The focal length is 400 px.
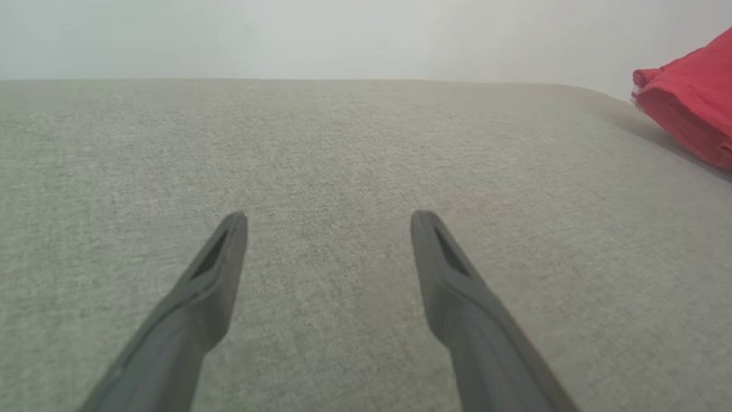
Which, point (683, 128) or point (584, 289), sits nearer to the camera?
point (584, 289)

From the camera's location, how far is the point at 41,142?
15.2cm

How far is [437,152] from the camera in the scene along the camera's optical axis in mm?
233

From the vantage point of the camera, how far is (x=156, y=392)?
0.193 feet

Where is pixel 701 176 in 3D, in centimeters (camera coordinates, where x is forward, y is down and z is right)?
(32.3, -2.2, 25.7)

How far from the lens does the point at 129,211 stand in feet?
0.42

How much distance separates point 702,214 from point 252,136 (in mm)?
271

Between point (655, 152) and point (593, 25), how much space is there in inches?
20.58

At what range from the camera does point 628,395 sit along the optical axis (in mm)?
127

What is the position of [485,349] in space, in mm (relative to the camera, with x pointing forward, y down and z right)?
(72, 25, 21)

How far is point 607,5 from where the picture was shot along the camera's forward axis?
739 millimetres

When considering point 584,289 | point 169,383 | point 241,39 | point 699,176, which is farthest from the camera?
point 241,39

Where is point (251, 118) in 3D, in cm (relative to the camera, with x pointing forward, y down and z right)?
(21.8, -4.9, -6.4)

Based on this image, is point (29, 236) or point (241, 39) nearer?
point (29, 236)

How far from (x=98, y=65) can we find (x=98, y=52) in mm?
13

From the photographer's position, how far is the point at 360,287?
130 millimetres

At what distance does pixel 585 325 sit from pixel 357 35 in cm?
47.0

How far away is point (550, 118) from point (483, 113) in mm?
74

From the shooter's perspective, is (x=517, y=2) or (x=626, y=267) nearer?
(x=626, y=267)

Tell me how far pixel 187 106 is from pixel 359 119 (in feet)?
0.34

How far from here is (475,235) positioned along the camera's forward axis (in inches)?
6.75

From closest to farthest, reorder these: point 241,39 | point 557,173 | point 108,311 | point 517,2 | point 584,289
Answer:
point 108,311, point 584,289, point 557,173, point 241,39, point 517,2

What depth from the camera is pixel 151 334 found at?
65 millimetres
